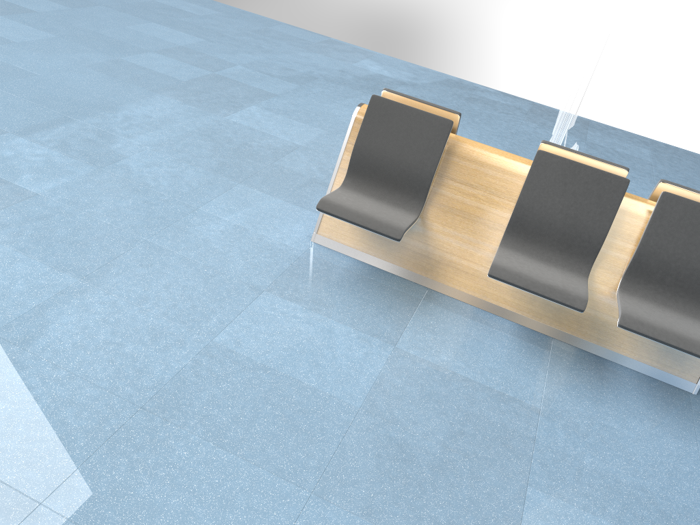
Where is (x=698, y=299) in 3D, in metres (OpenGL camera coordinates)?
(1.79, -0.19, -3.11)

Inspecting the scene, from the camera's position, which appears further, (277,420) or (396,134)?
(396,134)

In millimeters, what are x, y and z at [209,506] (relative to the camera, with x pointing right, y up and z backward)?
(-475, -826, -2049)

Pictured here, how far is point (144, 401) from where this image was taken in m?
2.37

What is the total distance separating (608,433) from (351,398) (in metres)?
1.21

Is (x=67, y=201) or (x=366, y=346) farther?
(x=67, y=201)

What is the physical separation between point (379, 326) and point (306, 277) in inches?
20.5

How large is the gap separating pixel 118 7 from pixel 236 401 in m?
6.68

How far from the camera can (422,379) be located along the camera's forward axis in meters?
2.83

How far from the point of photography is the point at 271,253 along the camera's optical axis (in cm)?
347

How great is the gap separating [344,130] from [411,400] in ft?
10.9

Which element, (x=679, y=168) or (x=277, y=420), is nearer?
(x=277, y=420)

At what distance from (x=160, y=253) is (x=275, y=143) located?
6.26 ft

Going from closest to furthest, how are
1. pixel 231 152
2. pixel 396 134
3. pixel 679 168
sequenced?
pixel 396 134 < pixel 231 152 < pixel 679 168

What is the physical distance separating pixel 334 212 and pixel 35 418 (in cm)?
169

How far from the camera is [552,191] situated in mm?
3214

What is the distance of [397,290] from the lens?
135 inches

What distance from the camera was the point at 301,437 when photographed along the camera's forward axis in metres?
2.39

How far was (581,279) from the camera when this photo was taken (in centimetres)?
318

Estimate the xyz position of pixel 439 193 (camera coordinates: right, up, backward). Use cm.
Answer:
(51, 39, -344)

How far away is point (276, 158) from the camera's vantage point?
15.1 feet

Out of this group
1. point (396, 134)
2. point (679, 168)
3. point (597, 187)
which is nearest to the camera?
point (597, 187)

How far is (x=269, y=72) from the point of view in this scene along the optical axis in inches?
256
